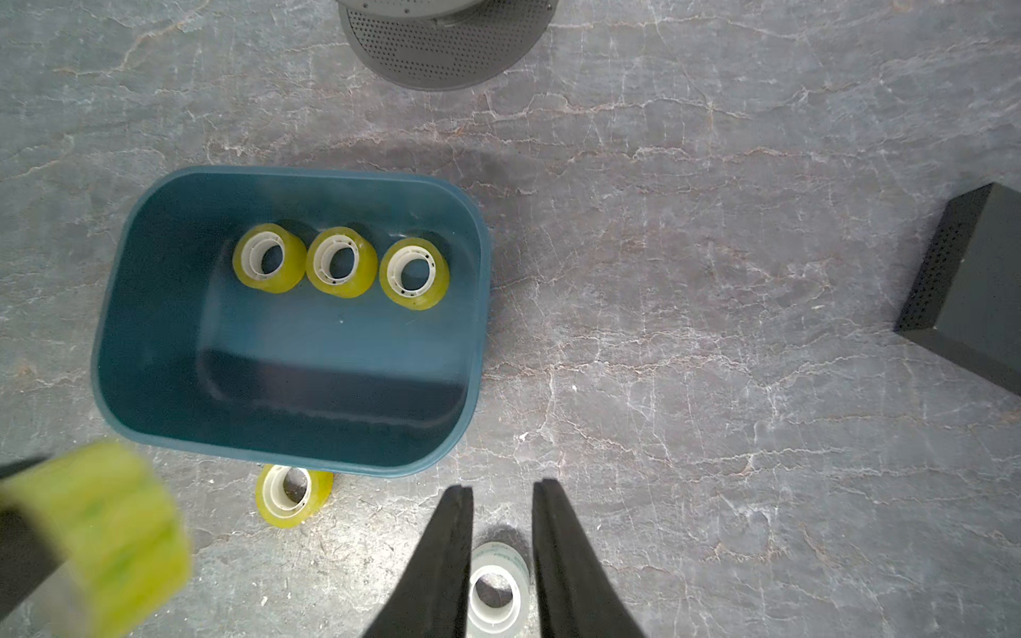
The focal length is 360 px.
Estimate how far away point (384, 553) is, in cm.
24.9
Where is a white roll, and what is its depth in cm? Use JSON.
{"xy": [498, 559], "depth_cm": 22.6}
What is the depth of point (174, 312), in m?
0.263
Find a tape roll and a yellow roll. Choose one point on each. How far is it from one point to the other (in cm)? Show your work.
Tape roll: pixel (267, 235), depth: about 27.7 cm
Yellow roll: pixel (335, 240), depth: about 27.0 cm
Offset across the image: about 5.6 cm
Depth offset = 27.7 - 27.0 = 0.7 cm
Total distance = sqrt(offset across the image^2 + depth offset^2) = sqrt(5.6^2 + 0.7^2) = 5.6 cm
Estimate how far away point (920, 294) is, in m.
0.233
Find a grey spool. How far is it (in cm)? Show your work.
Pixel: (441, 54)
Opposite edges: (352, 49), (535, 42)
Size in the image = sqrt((535 - 352)^2 + (49 - 42)^2) = 183 px
Actual size: about 15.9 cm
Distance from the camera = focal length * actual size / size in the image = 360 * 15.9 / 183 = 31.3 cm
